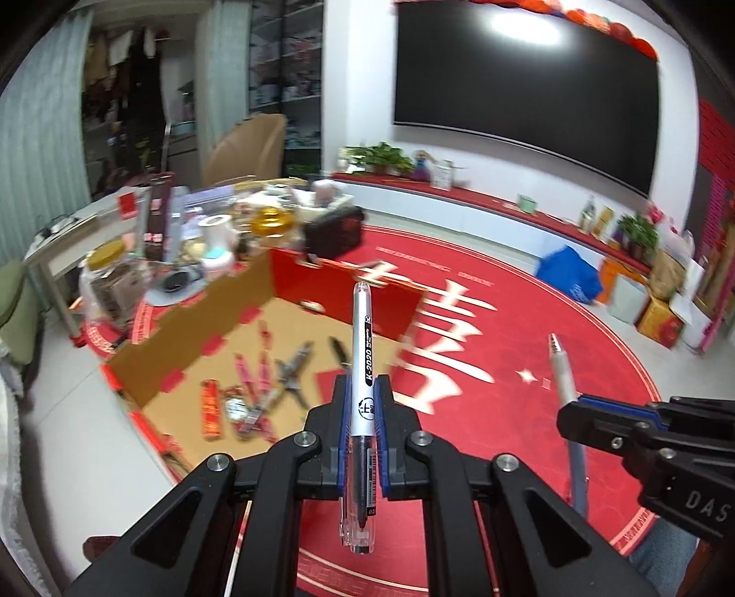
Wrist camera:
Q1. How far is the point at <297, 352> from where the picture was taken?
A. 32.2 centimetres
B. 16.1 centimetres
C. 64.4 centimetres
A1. A.

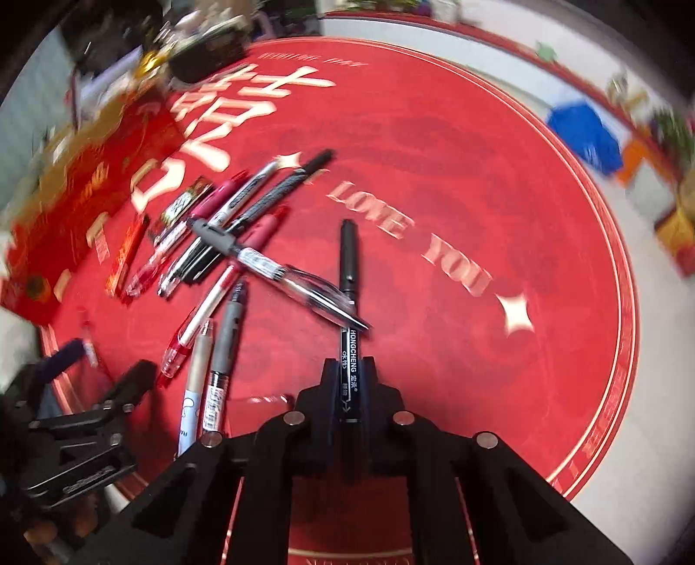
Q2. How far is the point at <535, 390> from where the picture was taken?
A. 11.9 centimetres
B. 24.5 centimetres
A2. A.

